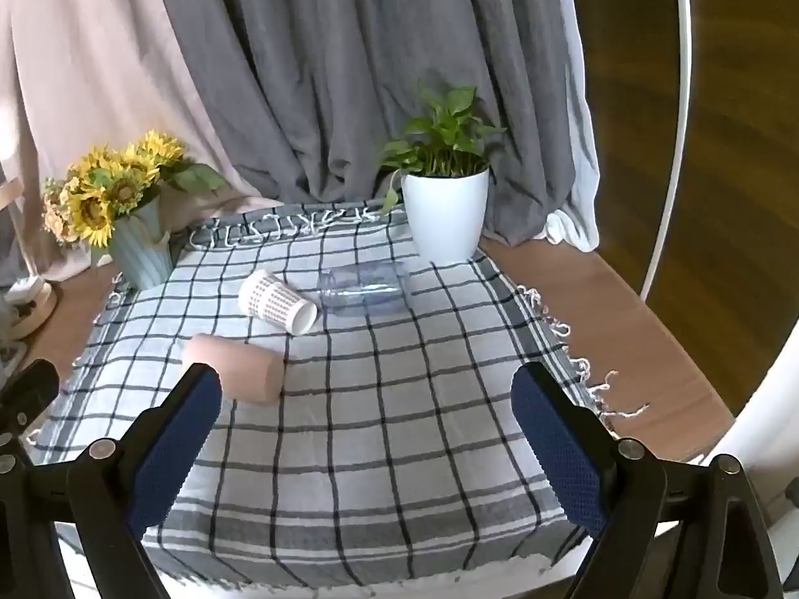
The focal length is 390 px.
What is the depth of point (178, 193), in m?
0.714
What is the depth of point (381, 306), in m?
0.562
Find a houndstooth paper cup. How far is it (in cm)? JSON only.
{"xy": [265, 299], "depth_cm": 51.8}
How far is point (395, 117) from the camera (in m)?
0.705
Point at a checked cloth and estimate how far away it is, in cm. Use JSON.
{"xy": [393, 463], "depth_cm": 34.8}
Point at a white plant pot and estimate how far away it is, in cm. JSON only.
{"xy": [443, 209], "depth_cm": 57.7}
